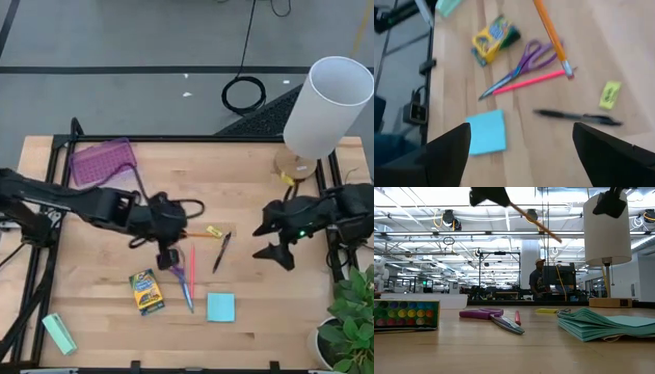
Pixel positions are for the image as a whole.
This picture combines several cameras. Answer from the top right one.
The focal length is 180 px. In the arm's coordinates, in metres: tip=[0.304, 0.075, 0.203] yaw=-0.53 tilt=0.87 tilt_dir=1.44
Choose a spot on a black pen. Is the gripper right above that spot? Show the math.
Black pen: at (577, 117)
Going straight down, the gripper lands at: (565, 160)
Gap right in the picture ≈ 0.028 m
Gap up in the picture ≈ 0.067 m
Picture right, in the arm's axes = (cos(yaw), sin(yaw)) = (cos(-0.53), sin(-0.53)) = (0.863, -0.506)
Picture up, in the arm's axes = (-sin(yaw), cos(yaw)) = (0.506, 0.863)
Move = gap right × picture right + gap up × picture up = 0.028 × (0.863, -0.506) + 0.067 × (0.506, 0.863) = (0.058, 0.044) m
Goal = tip + move = (0.304, 0.075) + (0.058, 0.044) = (0.362, 0.119) m
Length of the move = √(0.058² + 0.044²) = 0.073 m
Lined up (within 0.02 m)? 0.073 ≥ 0.02, so no
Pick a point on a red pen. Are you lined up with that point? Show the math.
Red pen: at (530, 81)
Going straight down, the gripper lands at: (565, 160)
Gap right in the picture ≈ -0.047 m
Gap up in the picture ≈ 0.150 m
Picture right, in the arm's axes = (cos(yaw), sin(yaw)) = (cos(-0.53), sin(-0.53)) = (0.863, -0.506)
Picture up, in the arm's axes = (-sin(yaw), cos(yaw)) = (0.506, 0.863)
Move = gap right × picture right + gap up × picture up = -0.047 × (0.863, -0.506) + 0.150 × (0.506, 0.863) = (0.035, 0.153) m
Goal = tip + move = (0.304, 0.075) + (0.035, 0.153) = (0.339, 0.228) m
Length of the move = √(0.035² + 0.153²) = 0.157 m
Lined up (within 0.02 m)? 0.157 ≥ 0.02, so no
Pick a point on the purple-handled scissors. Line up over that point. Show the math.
Purple-handled scissors: at (526, 61)
Going straight down, the gripper lands at: (565, 160)
Gap right in the picture ≈ -0.052 m
Gap up in the picture ≈ 0.196 m
Picture right, in the arm's axes = (cos(yaw), sin(yaw)) = (cos(-0.53), sin(-0.53)) = (0.863, -0.506)
Picture up, in the arm's axes = (-sin(yaw), cos(yaw)) = (0.506, 0.863)
Move = gap right × picture right + gap up × picture up = -0.052 × (0.863, -0.506) + 0.196 × (0.506, 0.863) = (0.054, 0.195) m
Goal = tip + move = (0.304, 0.075) + (0.054, 0.195) = (0.358, 0.270) m
Length of the move = √(0.054² + 0.195²) = 0.202 m
Lined up to begin with (within 0.02 m)? 0.202 ≥ 0.02, so no
